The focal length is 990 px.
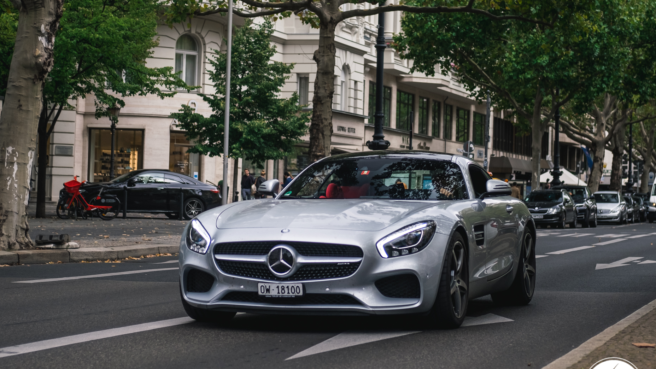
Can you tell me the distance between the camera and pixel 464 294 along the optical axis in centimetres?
759

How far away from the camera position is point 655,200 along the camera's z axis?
159 ft

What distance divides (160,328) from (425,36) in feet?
111

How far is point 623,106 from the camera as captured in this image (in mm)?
49761

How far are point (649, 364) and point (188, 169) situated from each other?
34.5 meters

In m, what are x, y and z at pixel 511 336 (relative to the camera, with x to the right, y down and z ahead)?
(1.38, 1.14, 7.38)

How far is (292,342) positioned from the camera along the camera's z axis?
6.79 m

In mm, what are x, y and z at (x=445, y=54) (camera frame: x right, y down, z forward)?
(4915, -5448, 41063)

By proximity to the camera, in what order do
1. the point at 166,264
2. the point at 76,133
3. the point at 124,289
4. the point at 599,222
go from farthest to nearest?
the point at 599,222
the point at 76,133
the point at 166,264
the point at 124,289

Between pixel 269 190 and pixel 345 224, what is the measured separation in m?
1.81

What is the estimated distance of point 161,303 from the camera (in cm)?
901

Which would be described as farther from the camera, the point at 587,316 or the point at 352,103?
the point at 352,103

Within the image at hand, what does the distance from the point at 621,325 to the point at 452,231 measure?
59.2 inches

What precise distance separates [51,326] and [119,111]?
29410 millimetres

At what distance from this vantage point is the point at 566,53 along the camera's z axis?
2658 cm

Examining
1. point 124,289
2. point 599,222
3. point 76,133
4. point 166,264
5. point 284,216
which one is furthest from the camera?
point 599,222

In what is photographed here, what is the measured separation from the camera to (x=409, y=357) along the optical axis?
627 cm

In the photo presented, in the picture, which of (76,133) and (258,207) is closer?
(258,207)

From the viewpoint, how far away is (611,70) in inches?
1533

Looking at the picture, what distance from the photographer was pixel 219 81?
3393cm

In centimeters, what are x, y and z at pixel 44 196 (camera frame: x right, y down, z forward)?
(-792, 34, 2788)

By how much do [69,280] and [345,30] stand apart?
3622 centimetres
